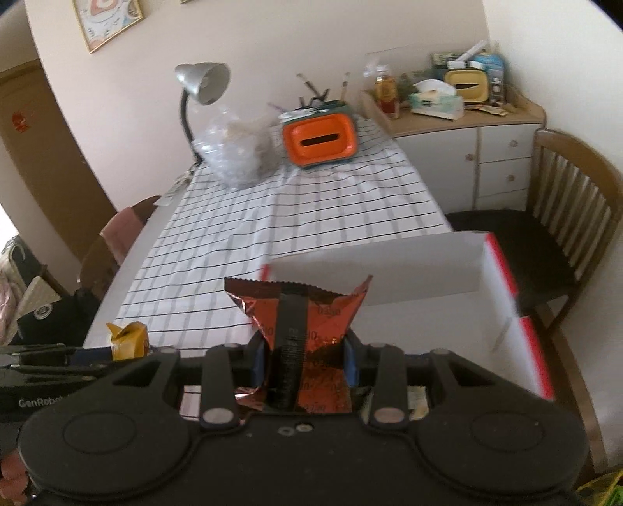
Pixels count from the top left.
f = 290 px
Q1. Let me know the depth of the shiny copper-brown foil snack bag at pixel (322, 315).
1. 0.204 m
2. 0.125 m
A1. 2.

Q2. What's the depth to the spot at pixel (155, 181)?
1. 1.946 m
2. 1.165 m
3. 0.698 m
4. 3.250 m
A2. 2.

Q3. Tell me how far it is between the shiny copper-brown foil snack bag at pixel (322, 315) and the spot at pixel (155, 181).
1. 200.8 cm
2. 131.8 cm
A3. 2.

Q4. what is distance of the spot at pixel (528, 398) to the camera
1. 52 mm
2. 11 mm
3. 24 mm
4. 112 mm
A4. 1.

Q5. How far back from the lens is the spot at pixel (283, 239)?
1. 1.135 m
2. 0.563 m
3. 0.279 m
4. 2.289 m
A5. 2.

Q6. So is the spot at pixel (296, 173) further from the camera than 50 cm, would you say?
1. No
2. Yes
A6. 2.

